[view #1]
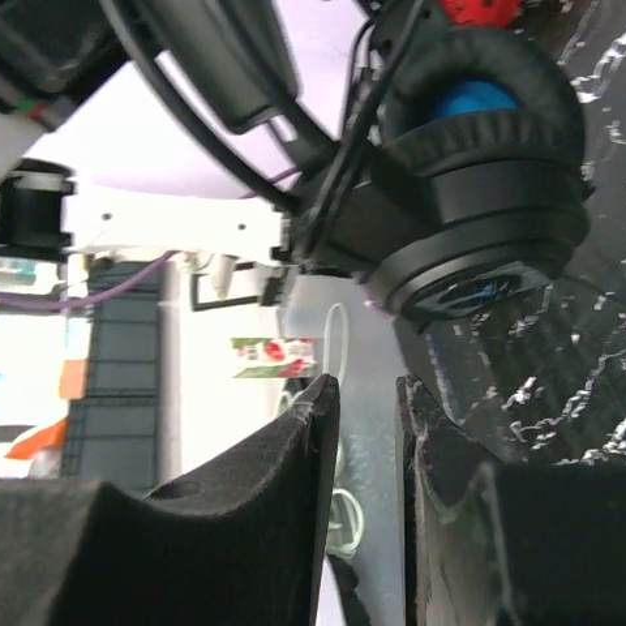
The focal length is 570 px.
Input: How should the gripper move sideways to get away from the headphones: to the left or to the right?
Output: Left.
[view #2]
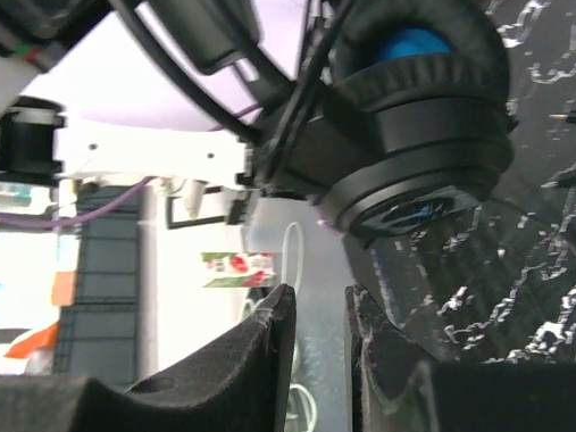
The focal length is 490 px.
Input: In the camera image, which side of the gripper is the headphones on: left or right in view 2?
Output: Right.
